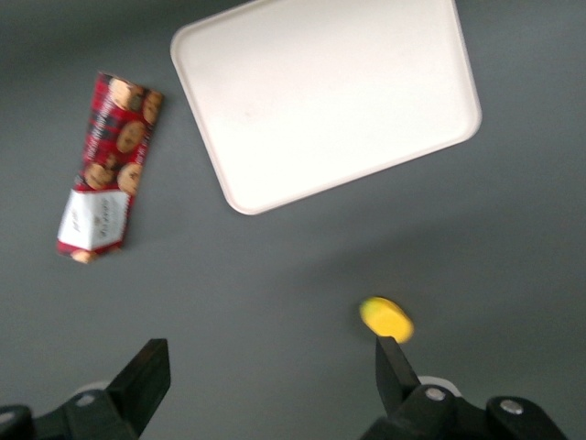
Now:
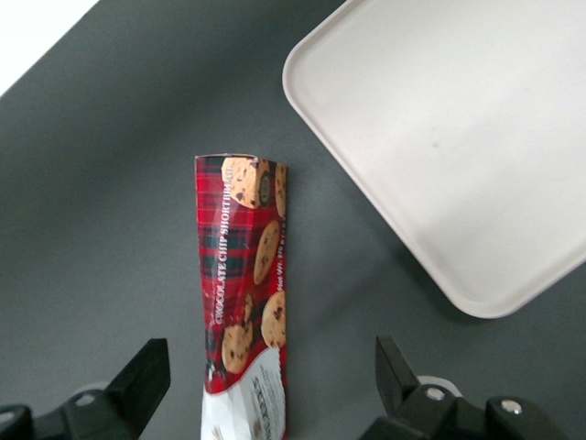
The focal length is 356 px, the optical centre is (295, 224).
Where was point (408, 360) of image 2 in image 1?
[199, 225]
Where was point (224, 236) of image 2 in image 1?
[104, 118]
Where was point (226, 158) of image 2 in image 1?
[115, 78]
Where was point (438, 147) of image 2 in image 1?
[247, 115]
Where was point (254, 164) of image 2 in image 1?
[129, 87]
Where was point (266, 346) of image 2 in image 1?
[119, 189]
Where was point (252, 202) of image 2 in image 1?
[123, 106]
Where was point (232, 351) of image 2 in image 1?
[93, 176]
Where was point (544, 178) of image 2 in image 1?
[294, 152]
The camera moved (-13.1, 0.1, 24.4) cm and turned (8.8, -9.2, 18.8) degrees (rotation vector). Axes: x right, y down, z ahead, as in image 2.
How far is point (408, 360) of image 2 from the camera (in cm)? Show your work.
In image 1: (199, 225)
Lens distortion: small
Corrected for the turn = (199, 225) rotated by (-8.8, 9.2, -18.8) degrees = (270, 300)
Shift in x = 270 − 408 = -138 px
Pixels from centre = 270 − 295 = -25 px
Depth = (focal length × move right − pixels from centre × move ahead) / shift = (356 × (-13.1) − (-25) × 24.4) / (-138) = (-4663.6 − (-610)) / (-138) = -4053.6 / (-138) = 29.4 cm
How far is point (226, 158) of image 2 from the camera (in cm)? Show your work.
In image 1: (115, 78)
Lens distortion: small
Corrected for the turn = (115, 78) rotated by (-8.8, 9.2, -18.8) degrees = (162, 195)
Shift in x = 162 − 226 = -64 px
Pixels from centre = 162 − 295 = -133 px
Depth = (focal length × move right − pixels from centre × move ahead) / shift = (356 × (-13.1) − (-133) × 24.4) / (-64) = (-4663.6 − (-3245.2)) / (-64) = -1418.4 / (-64) = 22.2 cm
